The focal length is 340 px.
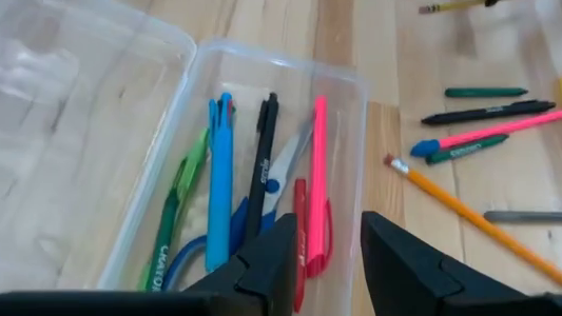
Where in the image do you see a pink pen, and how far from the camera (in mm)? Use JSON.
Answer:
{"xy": [320, 177], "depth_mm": 238}

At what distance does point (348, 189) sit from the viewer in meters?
0.249

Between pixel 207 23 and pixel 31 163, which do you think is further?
pixel 207 23

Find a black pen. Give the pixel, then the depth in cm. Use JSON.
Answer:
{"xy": [264, 157], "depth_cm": 24.0}

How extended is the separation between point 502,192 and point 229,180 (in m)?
0.217

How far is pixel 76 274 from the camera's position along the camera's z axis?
202 millimetres

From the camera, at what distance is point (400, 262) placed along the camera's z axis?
0.071m

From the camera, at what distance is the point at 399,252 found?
0.242 ft

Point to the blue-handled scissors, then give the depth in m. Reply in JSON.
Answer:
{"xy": [237, 230], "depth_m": 0.214}

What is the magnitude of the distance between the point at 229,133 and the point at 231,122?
0.013 metres

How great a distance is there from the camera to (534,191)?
268 millimetres

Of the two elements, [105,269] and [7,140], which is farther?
[7,140]

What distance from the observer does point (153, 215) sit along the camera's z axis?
0.733 ft

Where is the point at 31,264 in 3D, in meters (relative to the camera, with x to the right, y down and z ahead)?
(-0.144, 0.062, 0.202)

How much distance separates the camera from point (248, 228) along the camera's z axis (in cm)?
21.4

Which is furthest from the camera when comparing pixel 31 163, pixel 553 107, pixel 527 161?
pixel 553 107

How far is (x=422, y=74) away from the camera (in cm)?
31.4

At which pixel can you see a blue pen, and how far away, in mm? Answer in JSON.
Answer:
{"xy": [219, 177], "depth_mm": 223}

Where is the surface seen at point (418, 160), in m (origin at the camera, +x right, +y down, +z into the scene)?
(0.110, 0.002, 0.268)

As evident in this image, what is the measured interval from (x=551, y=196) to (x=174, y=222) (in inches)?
11.70

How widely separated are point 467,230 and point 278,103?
17.4cm
